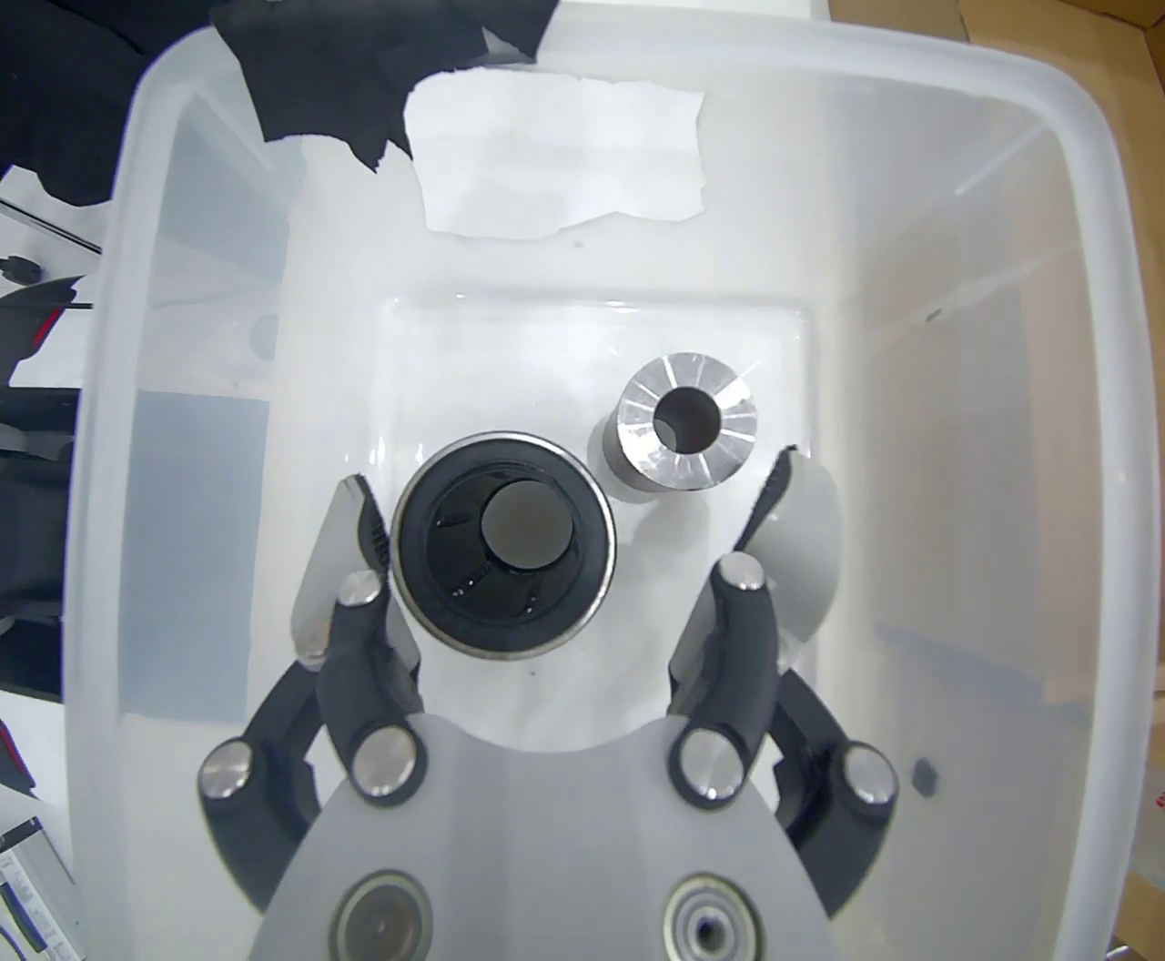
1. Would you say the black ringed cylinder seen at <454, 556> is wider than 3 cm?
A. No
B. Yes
B. Yes
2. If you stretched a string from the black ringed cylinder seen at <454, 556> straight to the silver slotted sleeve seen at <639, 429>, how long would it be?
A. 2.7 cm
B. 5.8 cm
B. 5.8 cm
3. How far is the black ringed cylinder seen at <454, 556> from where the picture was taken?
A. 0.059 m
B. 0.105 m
B. 0.105 m
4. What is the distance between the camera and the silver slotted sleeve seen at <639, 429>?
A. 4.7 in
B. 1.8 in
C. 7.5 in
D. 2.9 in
A. 4.7 in
